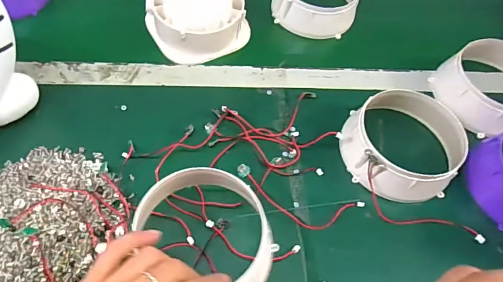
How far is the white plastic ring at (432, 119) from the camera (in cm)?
44.5
